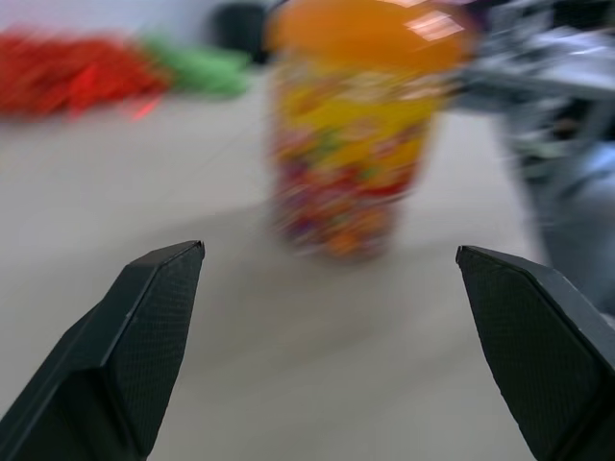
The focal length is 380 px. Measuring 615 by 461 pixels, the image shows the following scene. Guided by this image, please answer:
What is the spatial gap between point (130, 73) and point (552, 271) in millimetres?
602

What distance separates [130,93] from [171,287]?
56.0cm

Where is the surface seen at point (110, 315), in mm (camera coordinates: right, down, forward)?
(-32, 14, 62)

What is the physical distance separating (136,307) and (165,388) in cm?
2.0

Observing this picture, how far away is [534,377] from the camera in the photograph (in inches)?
2.69

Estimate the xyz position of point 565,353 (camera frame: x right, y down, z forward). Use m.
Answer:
(0.043, 0.020, 0.062)

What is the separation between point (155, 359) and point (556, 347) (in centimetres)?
7.1

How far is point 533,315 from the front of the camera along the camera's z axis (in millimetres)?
69

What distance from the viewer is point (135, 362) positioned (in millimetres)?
63

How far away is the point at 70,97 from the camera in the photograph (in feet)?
1.688

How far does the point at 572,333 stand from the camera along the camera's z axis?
0.061 meters

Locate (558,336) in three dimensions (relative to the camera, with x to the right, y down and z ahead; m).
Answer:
(0.043, 0.018, 0.063)

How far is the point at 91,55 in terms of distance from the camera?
0.502 m

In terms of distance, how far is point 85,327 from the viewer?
2.39 inches

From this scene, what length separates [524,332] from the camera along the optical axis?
0.072 m

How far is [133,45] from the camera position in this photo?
22.19 inches

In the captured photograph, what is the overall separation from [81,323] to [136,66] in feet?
1.901
